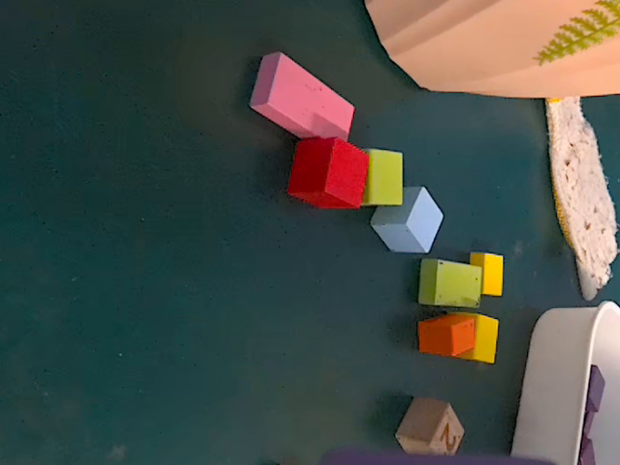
What is the depth value of the spot at pixel (x=443, y=73), in cm? Number only.
=> 38.8
What is the depth value of the spot at pixel (x=187, y=411), in cm? Number only.
=> 31.4
What is the depth value of the spot at pixel (x=187, y=74), in cm? Number only.
=> 30.5
What is the depth value of the spot at pixel (x=367, y=3), in cm? Number only.
=> 37.4
What is the depth value of the spot at pixel (x=16, y=151), in cm? Number only.
=> 26.0
What is the depth value of the spot at pixel (x=207, y=419), in cm? Number only.
=> 32.3
How far is the spot at pixel (x=89, y=2) from where the picture was taken, in cm? Number only.
=> 27.4
